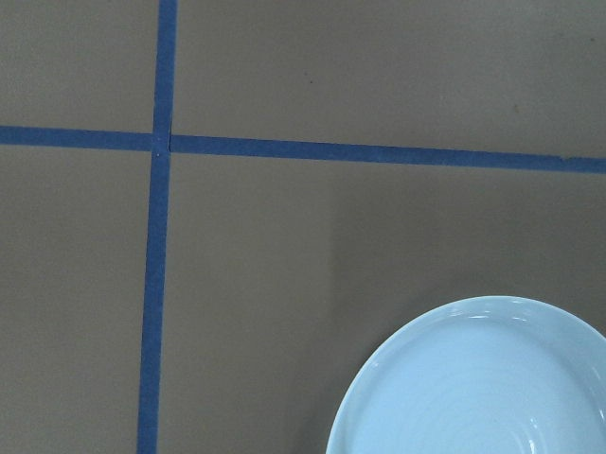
Measured from the camera, the surface at column 599, row 265 is 27.0 cm away.
The distance from the surface at column 180, row 155 to the surface at column 76, row 247 is 7.3 cm.
The surface at column 76, row 247 has a depth from the camera of 23.6 cm.
The Euclidean distance from the surface at column 350, row 160 to the surface at column 599, row 265 measures 16.5 cm.
